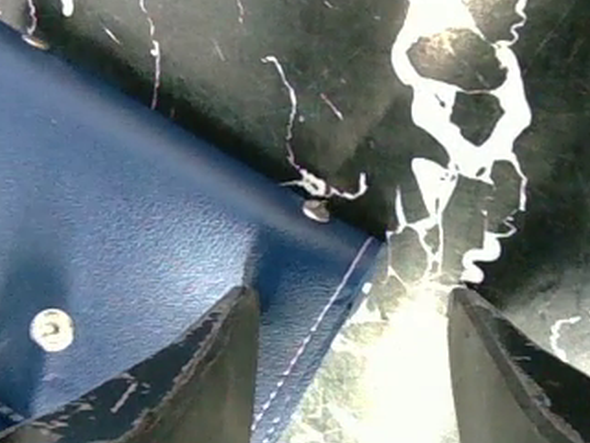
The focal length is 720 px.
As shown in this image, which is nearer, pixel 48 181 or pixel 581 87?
pixel 581 87

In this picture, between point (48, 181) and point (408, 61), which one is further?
point (48, 181)

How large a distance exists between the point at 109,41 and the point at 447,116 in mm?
78

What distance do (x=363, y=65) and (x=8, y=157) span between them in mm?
79

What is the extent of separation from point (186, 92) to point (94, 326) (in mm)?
54

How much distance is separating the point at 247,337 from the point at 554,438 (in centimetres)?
7.0

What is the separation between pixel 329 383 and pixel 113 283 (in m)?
0.061

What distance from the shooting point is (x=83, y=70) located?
0.522 feet

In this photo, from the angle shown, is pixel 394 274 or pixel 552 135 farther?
pixel 394 274

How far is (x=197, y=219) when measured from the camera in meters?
0.151

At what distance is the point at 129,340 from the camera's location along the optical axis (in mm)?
160

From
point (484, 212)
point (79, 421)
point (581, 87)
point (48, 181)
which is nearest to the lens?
point (79, 421)

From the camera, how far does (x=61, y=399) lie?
164 mm

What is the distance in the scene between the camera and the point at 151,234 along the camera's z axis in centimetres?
15.4

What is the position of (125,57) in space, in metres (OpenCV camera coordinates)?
(-0.036, -0.036, 0.161)

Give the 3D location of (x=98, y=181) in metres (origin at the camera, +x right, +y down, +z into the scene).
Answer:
(-0.041, -0.008, 0.154)

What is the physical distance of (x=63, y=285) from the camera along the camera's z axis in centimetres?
16.0

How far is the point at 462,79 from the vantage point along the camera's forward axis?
12.3cm

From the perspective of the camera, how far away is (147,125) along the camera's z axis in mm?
152

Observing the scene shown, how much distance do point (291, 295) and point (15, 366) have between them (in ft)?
0.211

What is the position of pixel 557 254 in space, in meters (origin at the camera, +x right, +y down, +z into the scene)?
(0.049, 0.006, 0.131)

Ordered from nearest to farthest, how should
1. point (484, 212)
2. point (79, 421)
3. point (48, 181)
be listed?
point (79, 421) → point (484, 212) → point (48, 181)

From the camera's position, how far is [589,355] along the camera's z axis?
0.457 feet
